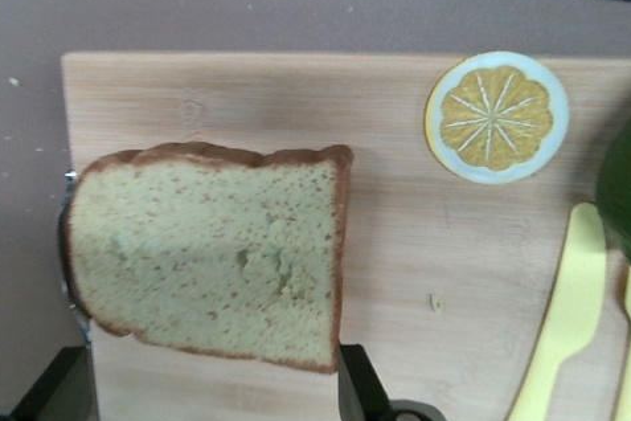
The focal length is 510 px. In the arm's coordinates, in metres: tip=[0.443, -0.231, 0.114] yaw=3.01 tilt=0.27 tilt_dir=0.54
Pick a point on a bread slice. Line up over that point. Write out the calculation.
Bread slice: pixel (205, 245)
Going straight down, the gripper lands at: (263, 245)
Offset right in the picture ≈ -0.029 m
Offset up in the picture ≈ -0.003 m
Picture right, in the arm's axes = (cos(yaw), sin(yaw)) = (cos(3.01), sin(3.01)) = (-0.991, 0.131)
Picture up, in the arm's axes = (-sin(yaw), cos(yaw)) = (-0.131, -0.991)
Move = offset right · picture right + offset up · picture up = -0.029 · (-0.991, 0.131) + (-0.003) · (-0.131, -0.991) = (0.029, -0.001) m
Target = tip + move = (0.443, -0.231) + (0.029, -0.001) = (0.472, -0.232) m
Length of the move = √(0.029² + (-0.001)²) = 0.029 m
Already lined up (within 0.02 m)? 0.029 ≥ 0.02, so no
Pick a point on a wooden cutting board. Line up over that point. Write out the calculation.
Wooden cutting board: pixel (431, 234)
Going straight down, the gripper lands at: (263, 245)
Offset right in the picture ≈ 0.080 m
Offset up in the picture ≈ 0.005 m
Picture right, in the arm's axes = (cos(yaw), sin(yaw)) = (cos(3.01), sin(3.01)) = (-0.991, 0.131)
Picture up, in the arm's axes = (-sin(yaw), cos(yaw)) = (-0.131, -0.991)
Move = offset right · picture right + offset up · picture up = 0.080 · (-0.991, 0.131) + 0.005 · (-0.131, -0.991) = (-0.080, 0.006) m
Target = tip + move = (0.443, -0.231) + (-0.080, 0.006) = (0.363, -0.225) m
Length of the move = √((-0.080)² + 0.006²) = 0.080 m
Already lined up (within 0.02 m)? 0.080 ≥ 0.02, so no
